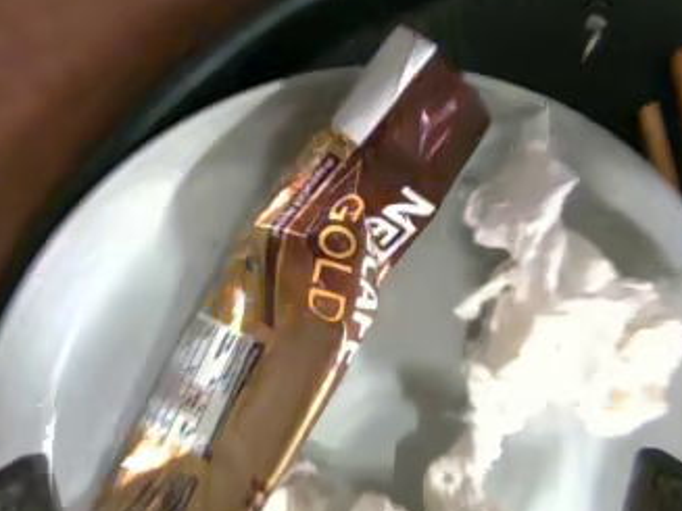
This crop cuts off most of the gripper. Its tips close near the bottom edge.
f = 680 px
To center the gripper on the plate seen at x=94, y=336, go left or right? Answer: left
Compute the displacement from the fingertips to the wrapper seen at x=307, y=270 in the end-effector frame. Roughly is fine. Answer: 1 centimeter left / 0 centimeters up / 6 centimeters forward
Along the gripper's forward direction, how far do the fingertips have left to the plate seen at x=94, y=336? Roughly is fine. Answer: 6 centimeters
